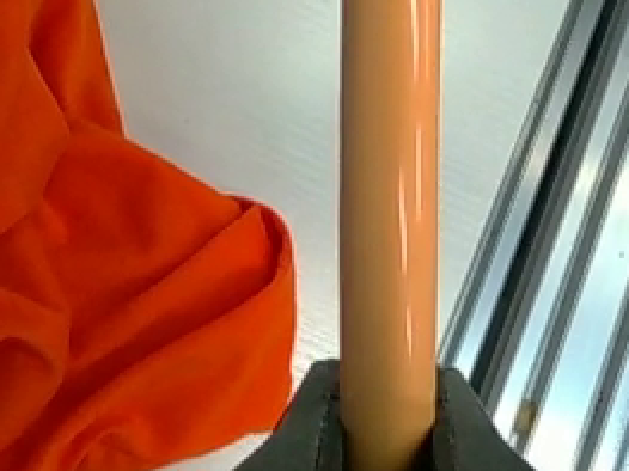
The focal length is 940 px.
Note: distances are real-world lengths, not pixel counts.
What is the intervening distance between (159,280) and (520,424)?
0.522 feet

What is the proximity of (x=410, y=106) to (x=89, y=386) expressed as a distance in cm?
22.7

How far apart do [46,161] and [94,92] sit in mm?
59

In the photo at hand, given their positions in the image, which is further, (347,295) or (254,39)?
(254,39)

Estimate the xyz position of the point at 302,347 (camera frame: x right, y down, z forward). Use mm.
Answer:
(-4, 43, 359)

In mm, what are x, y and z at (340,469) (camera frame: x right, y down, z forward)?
(3, 26, 103)

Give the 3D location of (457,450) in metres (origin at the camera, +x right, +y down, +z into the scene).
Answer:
(0.016, 0.024, 0.102)

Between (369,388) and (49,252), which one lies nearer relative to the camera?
(369,388)

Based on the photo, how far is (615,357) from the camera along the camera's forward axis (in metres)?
0.388

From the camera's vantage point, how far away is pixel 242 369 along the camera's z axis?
32.0cm

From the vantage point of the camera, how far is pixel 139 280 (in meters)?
0.316

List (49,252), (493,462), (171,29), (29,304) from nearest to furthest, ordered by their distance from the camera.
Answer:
(493,462) → (29,304) → (49,252) → (171,29)

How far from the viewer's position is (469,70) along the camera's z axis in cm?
40.3

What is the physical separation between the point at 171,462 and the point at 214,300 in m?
0.057

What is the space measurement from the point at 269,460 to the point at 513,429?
288mm

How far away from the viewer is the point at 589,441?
1.235 feet

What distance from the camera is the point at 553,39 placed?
416mm

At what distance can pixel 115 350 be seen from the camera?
31.0 centimetres

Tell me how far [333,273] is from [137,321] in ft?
0.288

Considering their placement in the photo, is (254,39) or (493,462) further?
(254,39)

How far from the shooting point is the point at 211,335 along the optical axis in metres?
0.311

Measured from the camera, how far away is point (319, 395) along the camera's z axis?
125 millimetres

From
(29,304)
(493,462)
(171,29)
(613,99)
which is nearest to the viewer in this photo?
(493,462)
